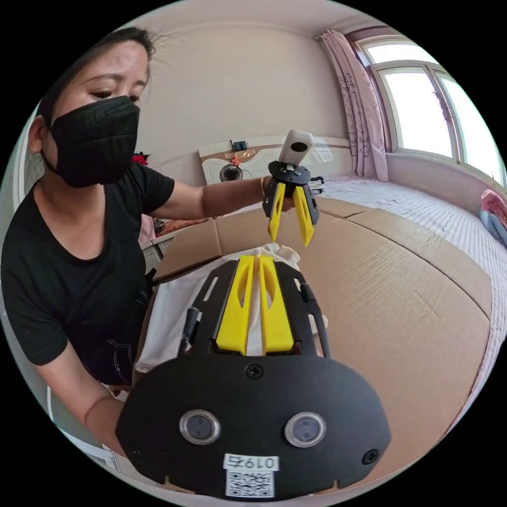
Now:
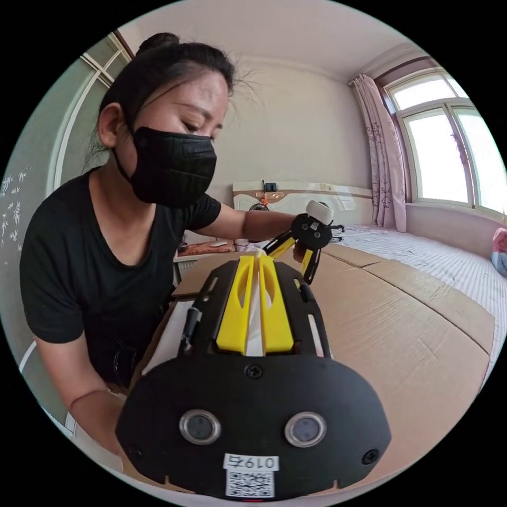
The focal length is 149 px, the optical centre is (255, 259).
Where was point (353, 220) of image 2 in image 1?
[332, 171]
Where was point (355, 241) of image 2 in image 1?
[336, 191]
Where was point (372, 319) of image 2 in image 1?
[363, 272]
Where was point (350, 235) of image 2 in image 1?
[330, 186]
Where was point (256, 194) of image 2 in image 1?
[226, 155]
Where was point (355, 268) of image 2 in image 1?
[339, 218]
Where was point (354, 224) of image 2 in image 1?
[333, 175]
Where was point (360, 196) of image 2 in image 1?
[337, 146]
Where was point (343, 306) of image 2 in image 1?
[331, 260]
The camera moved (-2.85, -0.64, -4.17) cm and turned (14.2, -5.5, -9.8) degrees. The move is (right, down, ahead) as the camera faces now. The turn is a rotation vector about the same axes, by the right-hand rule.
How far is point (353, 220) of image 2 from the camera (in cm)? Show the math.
In image 1: (332, 171)
Lens distortion: too large to triangulate
Depth: about 213.7 cm
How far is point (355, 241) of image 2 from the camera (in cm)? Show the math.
In image 1: (336, 191)
Lens distortion: too large to triangulate
Depth: about 136.0 cm
